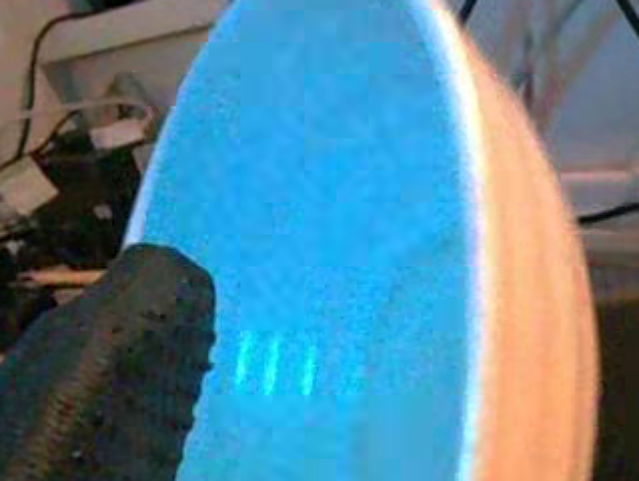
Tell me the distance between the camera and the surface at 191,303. about 90 millimeters
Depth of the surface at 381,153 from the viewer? about 201 millimeters
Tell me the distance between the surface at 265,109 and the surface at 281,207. about 28 millimeters
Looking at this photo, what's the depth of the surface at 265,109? about 208 millimeters
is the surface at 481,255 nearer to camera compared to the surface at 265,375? yes
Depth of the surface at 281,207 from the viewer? about 221 millimeters
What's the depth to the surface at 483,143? about 99 millimeters
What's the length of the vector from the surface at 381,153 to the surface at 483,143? about 103 millimeters
